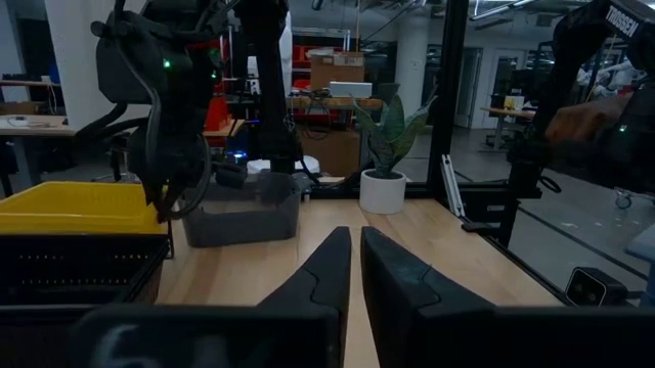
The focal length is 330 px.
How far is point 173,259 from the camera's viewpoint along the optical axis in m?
0.50

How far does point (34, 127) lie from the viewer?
7.373ft

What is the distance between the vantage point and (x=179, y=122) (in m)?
0.34

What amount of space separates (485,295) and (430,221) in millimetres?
245

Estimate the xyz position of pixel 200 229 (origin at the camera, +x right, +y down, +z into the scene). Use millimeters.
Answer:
(-205, 66, 521)

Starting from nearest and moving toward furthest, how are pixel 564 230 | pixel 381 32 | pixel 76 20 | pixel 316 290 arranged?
pixel 316 290 → pixel 76 20 → pixel 564 230 → pixel 381 32

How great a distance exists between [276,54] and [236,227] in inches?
12.82

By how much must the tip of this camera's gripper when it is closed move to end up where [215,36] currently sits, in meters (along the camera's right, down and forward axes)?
(-0.131, -0.179, 0.238)

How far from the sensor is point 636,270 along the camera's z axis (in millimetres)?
1986

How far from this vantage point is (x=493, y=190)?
79.0 centimetres

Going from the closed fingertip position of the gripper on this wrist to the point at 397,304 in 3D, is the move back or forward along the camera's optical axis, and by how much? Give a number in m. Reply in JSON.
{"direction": "back", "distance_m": 0.038}

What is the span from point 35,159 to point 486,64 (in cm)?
525.3

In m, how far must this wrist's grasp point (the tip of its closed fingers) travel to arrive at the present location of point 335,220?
0.55

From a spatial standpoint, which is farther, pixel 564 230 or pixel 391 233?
pixel 564 230

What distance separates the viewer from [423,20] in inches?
167.27

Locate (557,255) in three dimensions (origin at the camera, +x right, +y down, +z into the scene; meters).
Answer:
(1.473, 0.440, 2.130)

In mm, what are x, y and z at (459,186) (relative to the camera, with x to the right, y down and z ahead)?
(303, -2, 778)

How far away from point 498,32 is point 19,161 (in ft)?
18.17

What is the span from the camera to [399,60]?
4.40 meters

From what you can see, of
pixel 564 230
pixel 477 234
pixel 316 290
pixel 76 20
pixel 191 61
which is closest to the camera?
pixel 316 290

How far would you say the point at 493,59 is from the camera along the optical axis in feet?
14.92

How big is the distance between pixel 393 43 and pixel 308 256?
174.86 inches

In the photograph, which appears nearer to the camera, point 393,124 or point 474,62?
point 393,124

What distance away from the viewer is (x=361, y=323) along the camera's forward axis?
0.36 meters

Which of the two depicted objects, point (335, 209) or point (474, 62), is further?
point (474, 62)

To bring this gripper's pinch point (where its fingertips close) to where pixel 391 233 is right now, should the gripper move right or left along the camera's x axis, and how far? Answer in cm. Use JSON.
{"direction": "right", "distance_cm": 10.1}

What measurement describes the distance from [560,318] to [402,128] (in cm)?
63.2
